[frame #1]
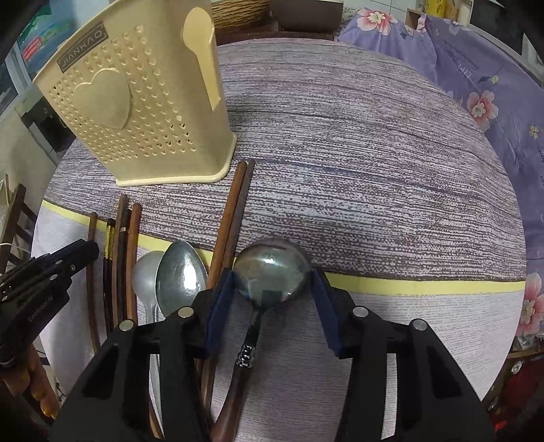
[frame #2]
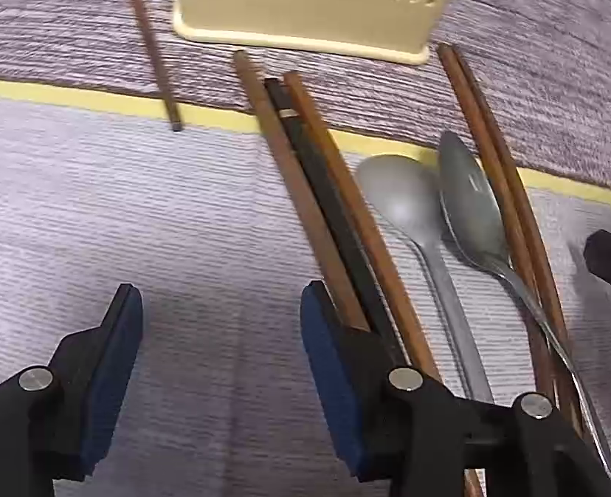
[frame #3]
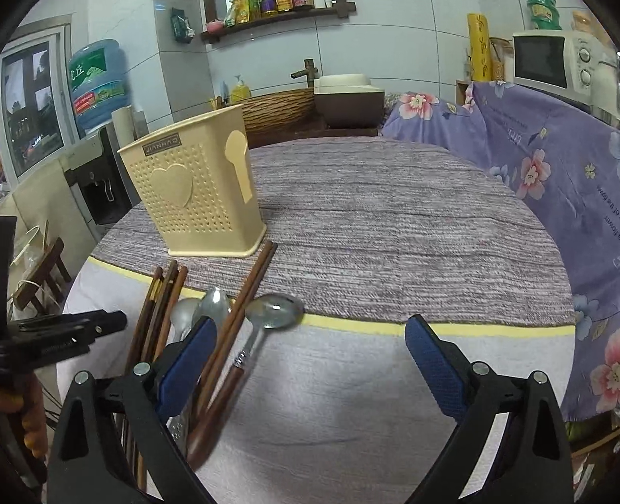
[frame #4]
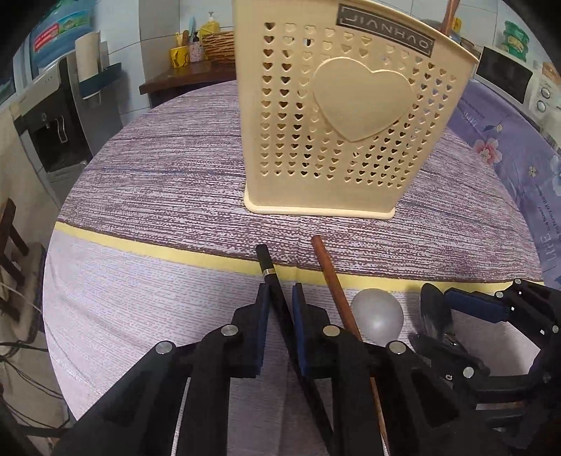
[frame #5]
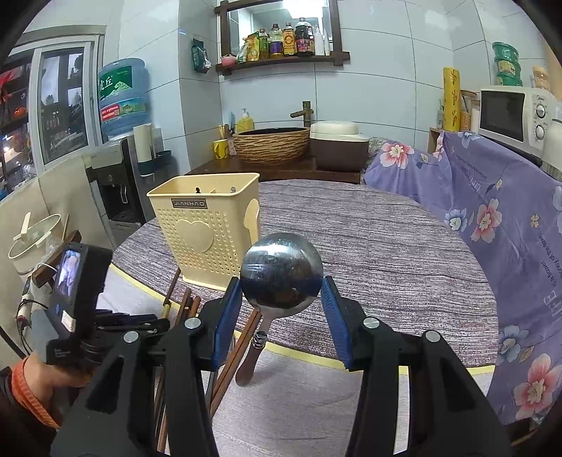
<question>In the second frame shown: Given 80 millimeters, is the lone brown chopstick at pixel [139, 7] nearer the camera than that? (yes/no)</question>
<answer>No.</answer>
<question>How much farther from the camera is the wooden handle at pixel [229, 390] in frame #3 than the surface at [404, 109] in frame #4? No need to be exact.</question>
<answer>50 millimeters.</answer>
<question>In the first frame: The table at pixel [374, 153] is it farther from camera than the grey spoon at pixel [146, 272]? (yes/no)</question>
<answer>Yes.</answer>
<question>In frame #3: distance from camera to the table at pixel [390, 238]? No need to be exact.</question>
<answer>256 millimeters.</answer>
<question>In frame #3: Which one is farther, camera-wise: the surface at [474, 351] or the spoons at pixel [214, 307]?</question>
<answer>The spoons at pixel [214, 307].</answer>
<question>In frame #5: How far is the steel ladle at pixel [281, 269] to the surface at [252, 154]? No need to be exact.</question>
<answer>841 millimeters.</answer>
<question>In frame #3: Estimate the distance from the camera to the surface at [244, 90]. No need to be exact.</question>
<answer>1000 millimeters.</answer>
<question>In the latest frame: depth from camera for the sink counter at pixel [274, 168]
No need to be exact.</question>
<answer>858 millimeters.</answer>
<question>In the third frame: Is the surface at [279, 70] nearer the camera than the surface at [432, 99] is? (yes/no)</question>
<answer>No.</answer>
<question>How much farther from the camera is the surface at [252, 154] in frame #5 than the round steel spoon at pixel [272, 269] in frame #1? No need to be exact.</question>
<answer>764 millimeters.</answer>
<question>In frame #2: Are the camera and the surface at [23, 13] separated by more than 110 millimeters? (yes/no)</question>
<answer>Yes.</answer>
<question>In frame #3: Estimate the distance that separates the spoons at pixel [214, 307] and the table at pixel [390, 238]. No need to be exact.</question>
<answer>189 millimeters.</answer>
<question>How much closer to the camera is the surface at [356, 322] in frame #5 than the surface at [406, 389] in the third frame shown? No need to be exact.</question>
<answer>53 millimeters.</answer>
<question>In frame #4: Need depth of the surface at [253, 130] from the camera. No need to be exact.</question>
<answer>110 millimeters.</answer>
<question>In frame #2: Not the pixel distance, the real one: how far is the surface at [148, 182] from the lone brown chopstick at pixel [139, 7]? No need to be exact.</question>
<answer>109 millimeters.</answer>
